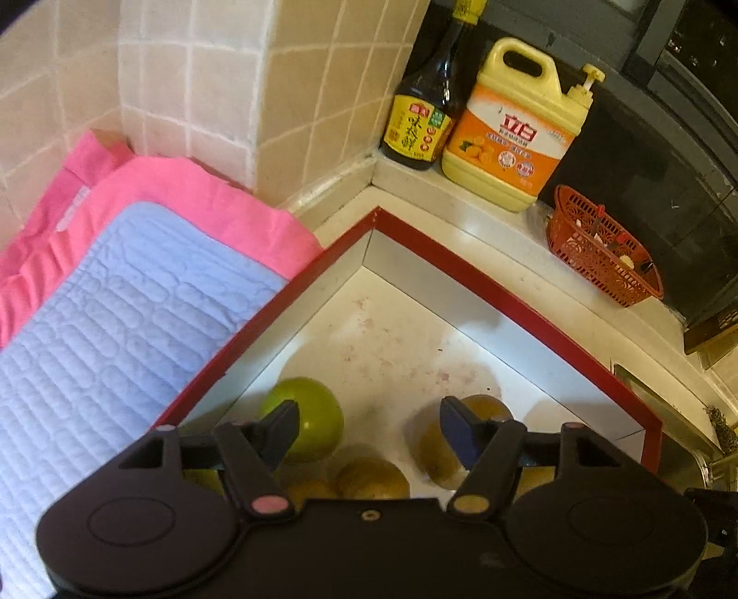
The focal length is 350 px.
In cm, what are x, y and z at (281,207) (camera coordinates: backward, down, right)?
(-30.4, -10.9, -8.4)

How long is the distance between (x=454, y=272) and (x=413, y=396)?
0.095m

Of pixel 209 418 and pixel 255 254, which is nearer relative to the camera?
pixel 209 418

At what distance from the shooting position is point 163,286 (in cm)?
24.4

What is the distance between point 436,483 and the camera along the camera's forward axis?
0.200 meters

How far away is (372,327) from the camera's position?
0.870 ft

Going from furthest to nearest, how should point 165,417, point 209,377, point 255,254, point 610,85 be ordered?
point 610,85 > point 255,254 > point 209,377 > point 165,417

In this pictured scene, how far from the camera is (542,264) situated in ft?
1.429

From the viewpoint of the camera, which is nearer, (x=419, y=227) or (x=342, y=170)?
(x=342, y=170)

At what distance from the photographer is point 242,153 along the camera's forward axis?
0.224 m

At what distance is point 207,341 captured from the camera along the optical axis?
228mm

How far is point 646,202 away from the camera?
0.370m

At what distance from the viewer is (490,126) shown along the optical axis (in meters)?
0.357

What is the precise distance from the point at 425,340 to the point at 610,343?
0.342 meters

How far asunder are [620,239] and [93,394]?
676 mm

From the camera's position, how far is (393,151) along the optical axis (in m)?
0.424

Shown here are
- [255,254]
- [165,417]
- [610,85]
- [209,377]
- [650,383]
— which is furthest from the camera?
[650,383]

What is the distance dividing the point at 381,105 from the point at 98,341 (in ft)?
1.298

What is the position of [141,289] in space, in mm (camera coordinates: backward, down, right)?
(-237, -28, -190)

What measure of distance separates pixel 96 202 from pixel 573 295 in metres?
0.595

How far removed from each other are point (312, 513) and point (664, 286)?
68.4 cm

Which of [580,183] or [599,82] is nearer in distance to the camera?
[599,82]

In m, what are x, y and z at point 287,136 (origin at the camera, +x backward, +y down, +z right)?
(-0.243, -0.152, -0.067)
